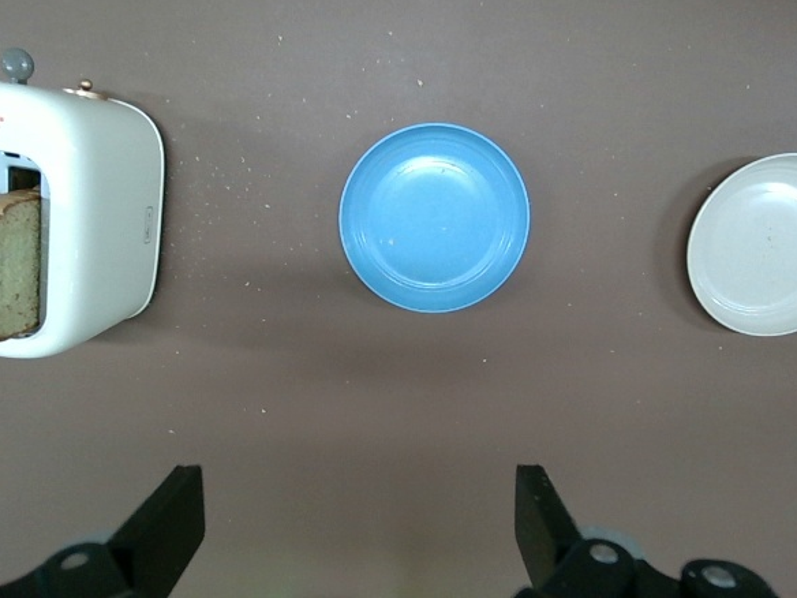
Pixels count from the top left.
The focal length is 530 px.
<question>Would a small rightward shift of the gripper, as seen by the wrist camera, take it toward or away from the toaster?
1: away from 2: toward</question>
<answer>1: away from</answer>
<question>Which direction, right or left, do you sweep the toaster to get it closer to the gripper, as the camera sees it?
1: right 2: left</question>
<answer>1: right</answer>
